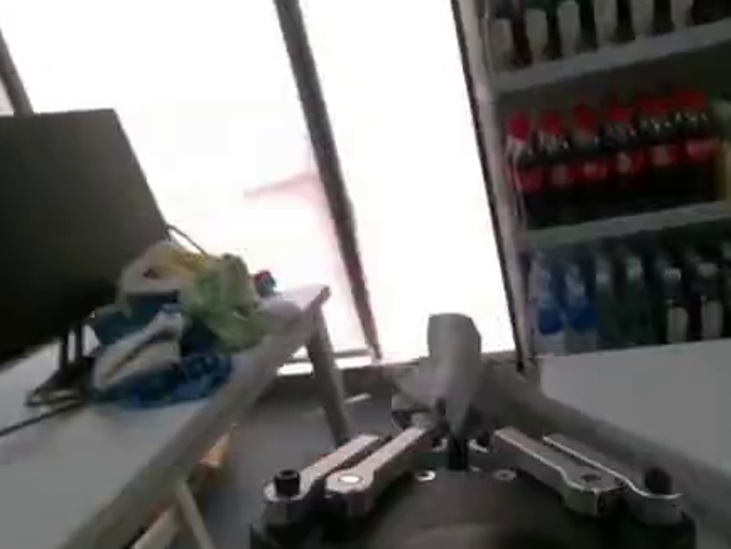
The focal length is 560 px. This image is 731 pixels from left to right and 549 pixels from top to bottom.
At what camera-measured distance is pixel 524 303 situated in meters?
1.499

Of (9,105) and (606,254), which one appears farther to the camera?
(9,105)

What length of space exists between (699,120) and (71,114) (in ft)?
3.975

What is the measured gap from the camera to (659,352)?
0.524 meters

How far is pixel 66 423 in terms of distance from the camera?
75.7 centimetres

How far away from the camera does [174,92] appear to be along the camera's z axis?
218.3 centimetres

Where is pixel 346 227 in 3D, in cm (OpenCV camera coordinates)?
(-6.3, -17.4, 209.3)

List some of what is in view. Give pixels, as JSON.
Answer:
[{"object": "shirt", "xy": [453, 352]}]

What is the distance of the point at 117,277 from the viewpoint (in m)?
1.006

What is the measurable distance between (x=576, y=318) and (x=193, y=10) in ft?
5.573

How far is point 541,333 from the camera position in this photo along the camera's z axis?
134.7 centimetres

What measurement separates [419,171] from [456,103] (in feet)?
0.869

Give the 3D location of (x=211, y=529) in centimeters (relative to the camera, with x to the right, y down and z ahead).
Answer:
(-46.9, 78.7, 175.0)

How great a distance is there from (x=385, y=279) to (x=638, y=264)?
1056 mm

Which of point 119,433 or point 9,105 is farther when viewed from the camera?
point 9,105

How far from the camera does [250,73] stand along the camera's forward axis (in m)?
2.065

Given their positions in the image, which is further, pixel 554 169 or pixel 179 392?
pixel 554 169

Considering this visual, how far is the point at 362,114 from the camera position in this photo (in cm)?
197.4
